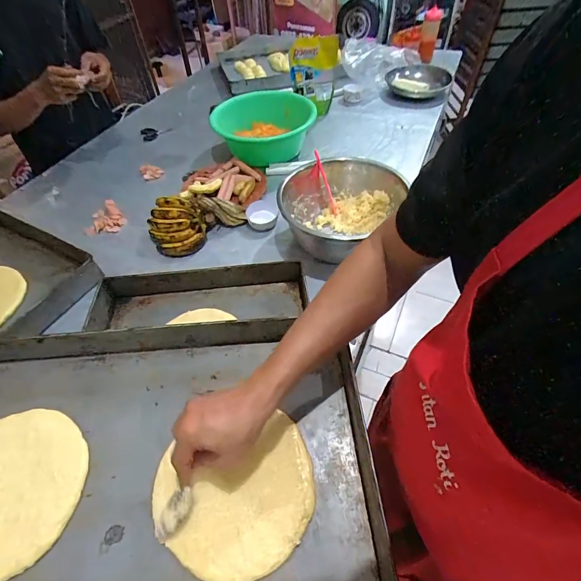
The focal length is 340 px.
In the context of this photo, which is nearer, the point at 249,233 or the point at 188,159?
the point at 249,233

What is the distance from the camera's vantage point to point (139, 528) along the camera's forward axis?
0.424 m

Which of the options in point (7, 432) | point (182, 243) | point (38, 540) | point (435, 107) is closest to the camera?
point (38, 540)

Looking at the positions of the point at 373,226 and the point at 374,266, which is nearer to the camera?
the point at 374,266

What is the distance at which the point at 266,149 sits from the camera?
95.4 centimetres

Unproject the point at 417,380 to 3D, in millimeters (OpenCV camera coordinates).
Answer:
(132, 94, 348)

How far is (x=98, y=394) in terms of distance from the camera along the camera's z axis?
525 mm

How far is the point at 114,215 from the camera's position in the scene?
0.884 metres

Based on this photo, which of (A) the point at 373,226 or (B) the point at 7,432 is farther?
(A) the point at 373,226

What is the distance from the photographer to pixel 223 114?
40.44 inches

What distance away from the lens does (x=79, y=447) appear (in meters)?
0.473

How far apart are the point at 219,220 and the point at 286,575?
706mm

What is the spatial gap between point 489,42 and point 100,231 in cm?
237.3

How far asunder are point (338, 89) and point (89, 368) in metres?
1.276

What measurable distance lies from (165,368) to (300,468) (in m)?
0.265

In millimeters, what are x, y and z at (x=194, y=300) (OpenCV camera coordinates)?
(-201, 22, 702)

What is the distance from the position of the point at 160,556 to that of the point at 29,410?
291 millimetres

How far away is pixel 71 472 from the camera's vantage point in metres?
0.450

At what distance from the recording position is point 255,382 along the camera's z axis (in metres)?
0.401

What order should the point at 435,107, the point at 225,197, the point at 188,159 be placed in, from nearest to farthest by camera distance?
the point at 225,197
the point at 188,159
the point at 435,107

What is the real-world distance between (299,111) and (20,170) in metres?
1.373

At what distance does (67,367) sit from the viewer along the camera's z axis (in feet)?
1.817

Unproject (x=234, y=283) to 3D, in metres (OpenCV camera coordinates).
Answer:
(-0.121, -0.016, 0.724)
